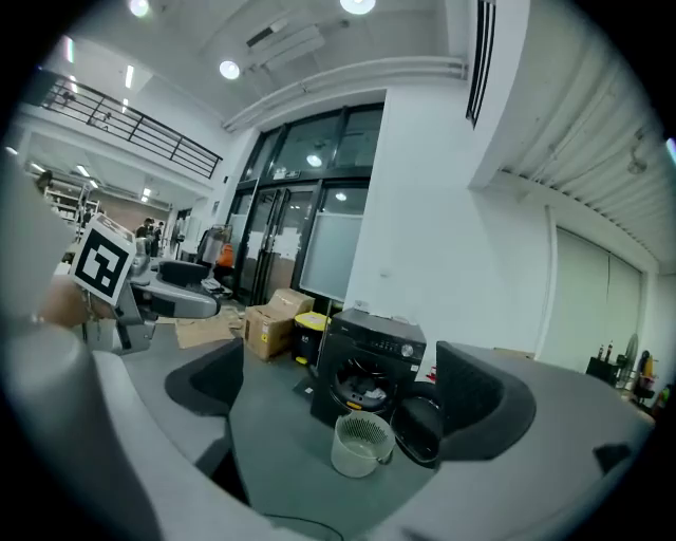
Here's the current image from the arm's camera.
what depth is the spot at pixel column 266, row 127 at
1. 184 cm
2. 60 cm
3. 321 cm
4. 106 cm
3
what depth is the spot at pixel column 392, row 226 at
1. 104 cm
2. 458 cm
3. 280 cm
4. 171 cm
4
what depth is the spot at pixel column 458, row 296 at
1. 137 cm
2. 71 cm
1
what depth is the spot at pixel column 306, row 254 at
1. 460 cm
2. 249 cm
2
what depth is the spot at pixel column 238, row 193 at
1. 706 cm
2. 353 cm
2
